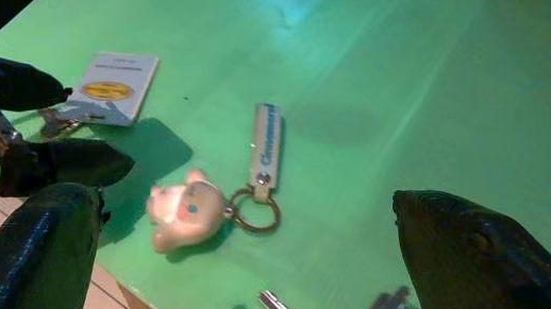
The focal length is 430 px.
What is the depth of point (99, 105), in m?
0.286
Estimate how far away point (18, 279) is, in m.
0.062
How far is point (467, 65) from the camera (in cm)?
29.8
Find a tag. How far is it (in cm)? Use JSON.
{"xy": [266, 140], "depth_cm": 24.8}
